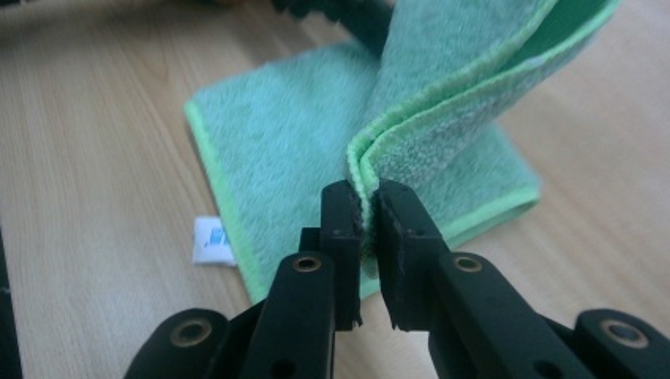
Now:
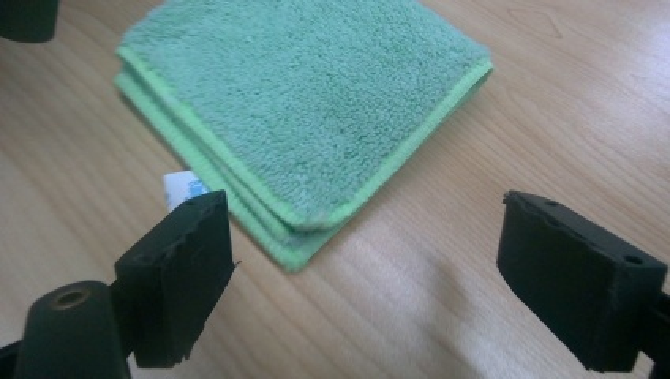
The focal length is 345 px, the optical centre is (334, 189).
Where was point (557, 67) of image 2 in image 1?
out of view
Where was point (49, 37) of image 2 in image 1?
moved
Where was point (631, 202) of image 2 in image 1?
out of view
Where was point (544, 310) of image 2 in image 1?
on the gripper
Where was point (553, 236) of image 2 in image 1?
on the gripper
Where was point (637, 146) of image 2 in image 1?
out of view
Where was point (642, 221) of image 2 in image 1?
out of view
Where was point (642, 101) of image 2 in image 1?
out of view
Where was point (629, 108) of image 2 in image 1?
out of view
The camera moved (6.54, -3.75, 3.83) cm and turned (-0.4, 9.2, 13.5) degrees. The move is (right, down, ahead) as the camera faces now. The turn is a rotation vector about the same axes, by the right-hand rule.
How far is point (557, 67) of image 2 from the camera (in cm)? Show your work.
In image 1: out of view, so can't triangulate
Depth by eye ≈ 16.8 cm
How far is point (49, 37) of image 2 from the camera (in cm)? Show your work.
In image 1: it moved, so can't triangulate
Depth by eye ≈ 12.3 cm
